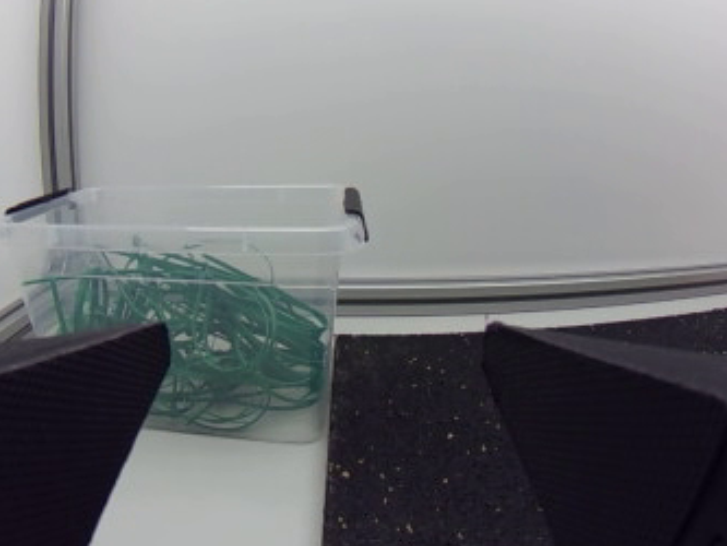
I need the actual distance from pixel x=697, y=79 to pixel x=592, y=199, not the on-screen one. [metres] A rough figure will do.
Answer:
Approximately 0.26m
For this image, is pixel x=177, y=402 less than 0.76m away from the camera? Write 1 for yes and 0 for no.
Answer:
1
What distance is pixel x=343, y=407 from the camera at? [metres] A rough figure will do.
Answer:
Approximately 0.40m
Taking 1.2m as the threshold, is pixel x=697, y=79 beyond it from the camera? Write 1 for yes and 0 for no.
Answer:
0
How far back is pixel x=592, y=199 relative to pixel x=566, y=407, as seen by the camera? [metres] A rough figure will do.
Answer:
Approximately 0.56m
